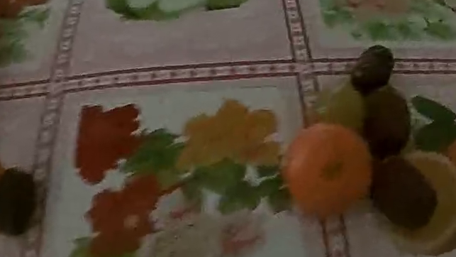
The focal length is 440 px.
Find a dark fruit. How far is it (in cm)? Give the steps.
Pixel: (402, 193)
Edges: (381, 214), (422, 173)
Span in pixels = sqrt((422 - 381)^2 + (214 - 173)^2) = 58 px
Actual span: about 2.2 cm
Depth = focal length * actual span / span in pixels = 440 * 2.2 / 58 = 16.7 cm
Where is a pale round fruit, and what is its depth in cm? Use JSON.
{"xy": [446, 231], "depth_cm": 16.3}
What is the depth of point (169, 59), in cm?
20.6
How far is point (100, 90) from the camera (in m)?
0.196
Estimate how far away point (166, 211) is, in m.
0.166
